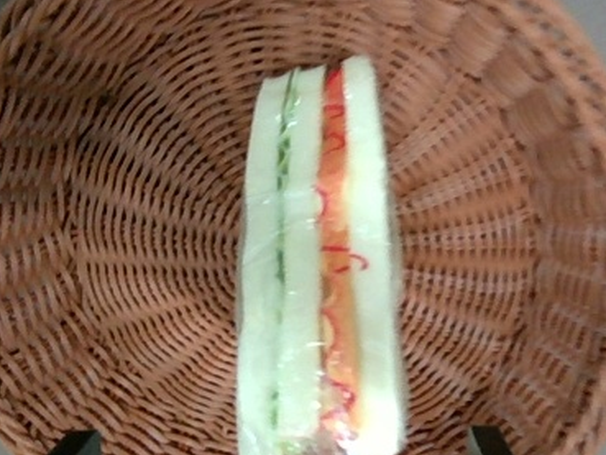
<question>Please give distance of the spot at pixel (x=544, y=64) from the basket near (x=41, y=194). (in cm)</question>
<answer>21.6 centimetres</answer>
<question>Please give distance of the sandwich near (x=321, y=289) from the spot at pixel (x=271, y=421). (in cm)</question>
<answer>4.2 centimetres</answer>
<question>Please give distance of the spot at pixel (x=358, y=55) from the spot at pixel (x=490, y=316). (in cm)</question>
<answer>13.3 centimetres</answer>
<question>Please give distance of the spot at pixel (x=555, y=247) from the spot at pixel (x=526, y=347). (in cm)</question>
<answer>5.1 centimetres</answer>
